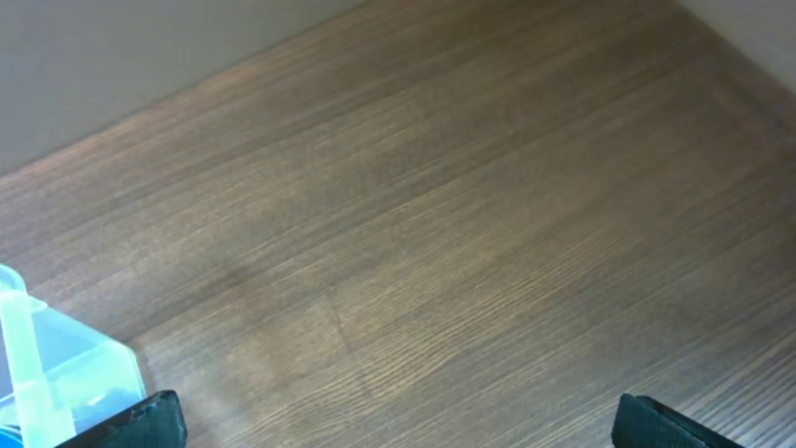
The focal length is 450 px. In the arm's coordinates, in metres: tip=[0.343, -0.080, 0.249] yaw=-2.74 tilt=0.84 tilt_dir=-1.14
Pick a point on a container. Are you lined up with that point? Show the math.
Container: pixel (54, 373)
Where the gripper would land if it went straight down: (422, 436)
Error right in the picture ~ -0.211 m
Error up in the picture ~ 0.031 m
Picture right, in the arm's axes = (cos(yaw), sin(yaw)) = (cos(-2.74), sin(-2.74)) = (-0.920, -0.391)
Picture up, in the arm's axes = (-sin(yaw), cos(yaw)) = (0.391, -0.920)
Move = error right * picture right + error up * picture up = -0.211 * (-0.920, -0.391) + 0.031 * (0.391, -0.920) = (0.206, 0.054) m
New position = tip + move = (0.343, -0.080) + (0.206, 0.054) = (0.549, -0.026) m
Length of the move = sqrt(0.206**2 + 0.054**2) = 0.213 m
Lined up (within 0.02 m)? 0.213 >= 0.02, so no
